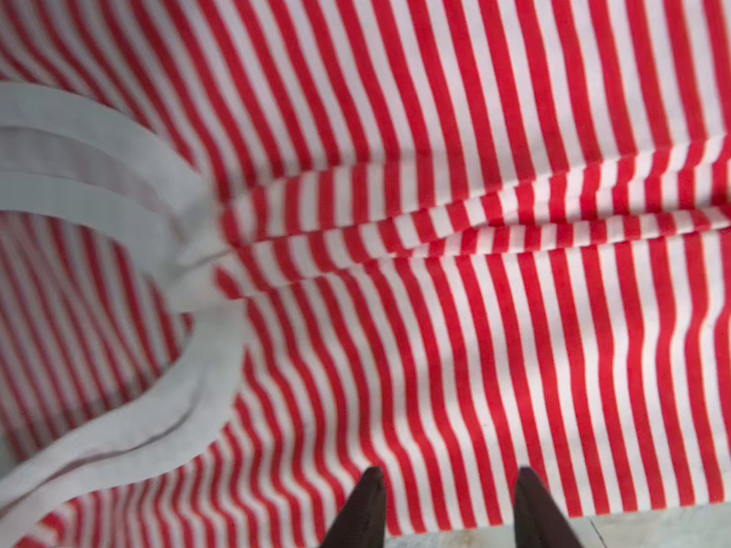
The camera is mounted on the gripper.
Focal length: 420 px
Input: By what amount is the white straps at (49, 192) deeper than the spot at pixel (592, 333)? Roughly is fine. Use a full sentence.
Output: The white straps at (49, 192) sit deeper in the scene than the spot at pixel (592, 333), by 4 centimeters.
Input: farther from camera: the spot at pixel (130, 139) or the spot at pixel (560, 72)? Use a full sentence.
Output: Of the spot at pixel (130, 139) and the spot at pixel (560, 72), the more distant from the viewpoint is the spot at pixel (130, 139).
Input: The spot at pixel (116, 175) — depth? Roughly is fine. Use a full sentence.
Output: In this image, the depth of the spot at pixel (116, 175) is roughly 17 centimeters.
